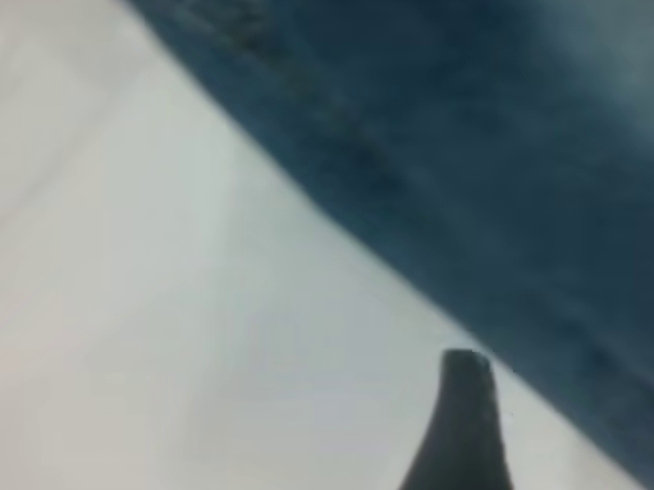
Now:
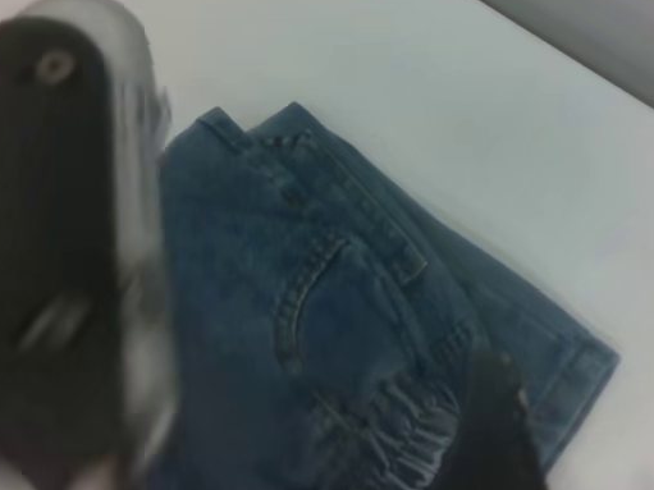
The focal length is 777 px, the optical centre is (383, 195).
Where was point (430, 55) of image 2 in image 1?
out of view
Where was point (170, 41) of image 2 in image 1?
out of view
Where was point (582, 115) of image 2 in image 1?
out of view
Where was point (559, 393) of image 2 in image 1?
on the gripper
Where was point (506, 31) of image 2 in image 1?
out of view
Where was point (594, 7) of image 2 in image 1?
out of view
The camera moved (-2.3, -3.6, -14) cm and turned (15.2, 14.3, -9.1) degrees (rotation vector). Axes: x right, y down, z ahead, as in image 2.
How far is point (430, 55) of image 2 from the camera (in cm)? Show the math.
Same point in image 1: out of view, so can't triangulate
Depth by eye ≈ 49.4 cm
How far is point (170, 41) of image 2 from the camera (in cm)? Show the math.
Same point in image 1: out of view, so can't triangulate
Depth by eye ≈ 50.5 cm
